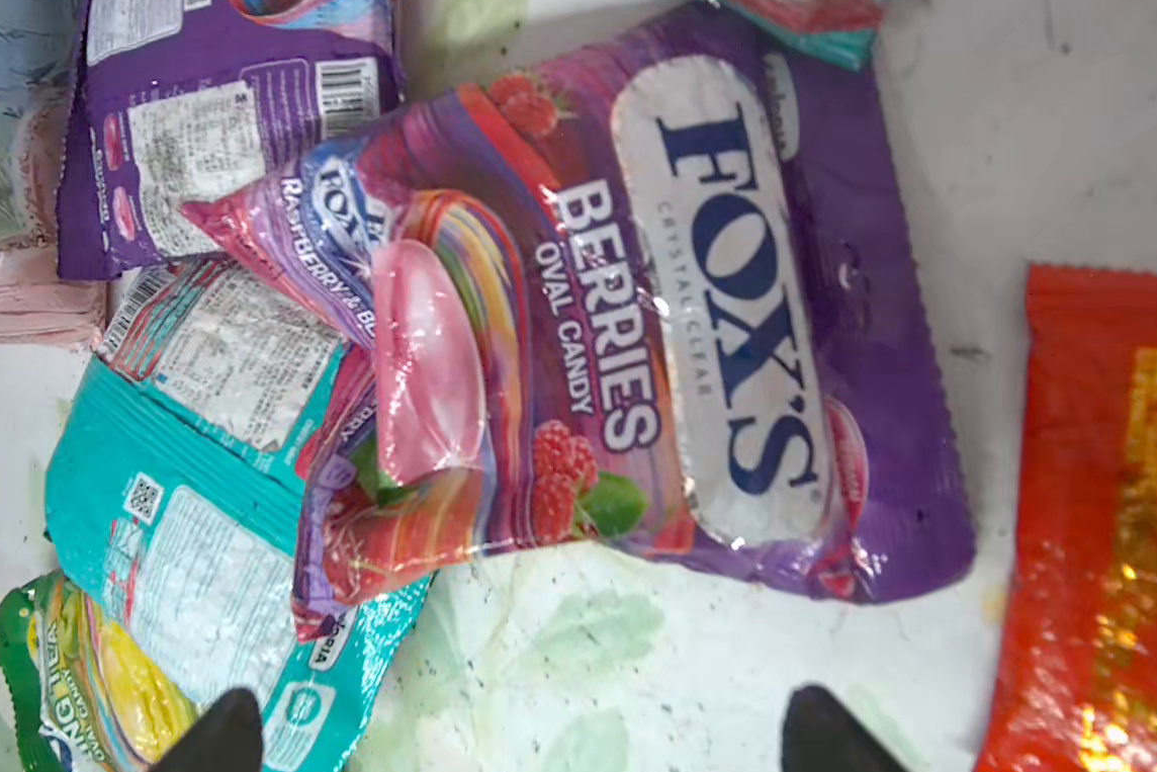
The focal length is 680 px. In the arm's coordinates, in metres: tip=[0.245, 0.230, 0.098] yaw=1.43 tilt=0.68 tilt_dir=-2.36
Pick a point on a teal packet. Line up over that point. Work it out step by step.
Teal packet: at (220, 379)
Spot straight below the gripper: (706, 529)
Gap right in the picture: about -0.145 m
Gap up in the picture: about 0.028 m
Picture right, in the arm's axes = (cos(yaw), sin(yaw)) = (cos(1.43), sin(1.43)) = (0.140, 0.990)
Picture up, in the arm's axes = (-sin(yaw), cos(yaw)) = (-0.990, 0.140)
Move = gap right * picture right + gap up * picture up = -0.145 * (0.140, 0.990) + 0.028 * (-0.990, 0.140) = (-0.048, -0.140) m
Target = tip + move = (0.245, 0.230) + (-0.048, -0.140) = (0.197, 0.090) m
Distance to move = sqrt((-0.048)^2 + (-0.140)^2) = 0.148 m
Already lined up (within 0.02 m)? 0.148 >= 0.02, so no
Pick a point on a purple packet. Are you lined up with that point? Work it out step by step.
Purple packet: at (234, 63)
Spot straight below the gripper: (706, 529)
Gap right in the picture: about -0.137 m
Gap up in the picture: about 0.119 m
Picture right, in the arm's axes = (cos(yaw), sin(yaw)) = (cos(1.43), sin(1.43)) = (0.140, 0.990)
Picture up, in the arm's axes = (-sin(yaw), cos(yaw)) = (-0.990, 0.140)
Move = gap right * picture right + gap up * picture up = -0.137 * (0.140, 0.990) + 0.119 * (-0.990, 0.140) = (-0.137, -0.119) m
Target = tip + move = (0.245, 0.230) + (-0.137, -0.119) = (0.108, 0.111) m
Distance to move = sqrt((-0.137)^2 + (-0.119)^2) = 0.181 m
Lined up (within 0.02 m)? 0.181 >= 0.02, so no
